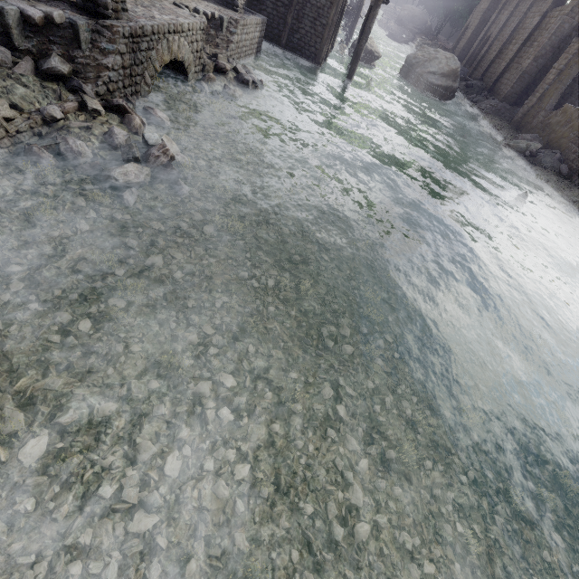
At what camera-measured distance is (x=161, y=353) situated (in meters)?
4.11

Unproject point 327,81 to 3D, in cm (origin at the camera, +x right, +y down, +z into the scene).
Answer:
(255, -1377, 1920)

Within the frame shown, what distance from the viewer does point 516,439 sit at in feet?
18.4

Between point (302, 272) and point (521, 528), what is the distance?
5.59 metres

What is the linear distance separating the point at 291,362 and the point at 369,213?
643cm

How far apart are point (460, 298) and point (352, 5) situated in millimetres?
47311

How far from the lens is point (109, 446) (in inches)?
128

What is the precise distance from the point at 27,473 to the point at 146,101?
8942 millimetres

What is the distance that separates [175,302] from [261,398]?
2048 mm

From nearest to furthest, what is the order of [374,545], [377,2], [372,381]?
[374,545] → [372,381] → [377,2]

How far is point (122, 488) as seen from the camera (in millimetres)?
3080

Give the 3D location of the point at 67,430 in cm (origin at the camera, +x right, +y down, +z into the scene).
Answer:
(-245, 155, 320)

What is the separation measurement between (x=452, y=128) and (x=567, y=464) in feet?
87.4

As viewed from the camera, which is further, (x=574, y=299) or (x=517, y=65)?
(x=517, y=65)

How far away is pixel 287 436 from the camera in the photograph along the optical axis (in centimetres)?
408

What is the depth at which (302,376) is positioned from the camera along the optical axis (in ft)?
15.6

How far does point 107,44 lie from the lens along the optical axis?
6.32 metres

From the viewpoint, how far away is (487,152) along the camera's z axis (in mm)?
22000

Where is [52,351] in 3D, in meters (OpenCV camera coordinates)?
(-2.91, 0.76, 3.57)

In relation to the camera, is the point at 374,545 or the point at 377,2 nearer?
the point at 374,545

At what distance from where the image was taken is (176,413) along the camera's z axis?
3.72 metres

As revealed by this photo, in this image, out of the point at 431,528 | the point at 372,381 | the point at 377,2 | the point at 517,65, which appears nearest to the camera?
the point at 431,528

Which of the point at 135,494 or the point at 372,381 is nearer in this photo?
the point at 135,494
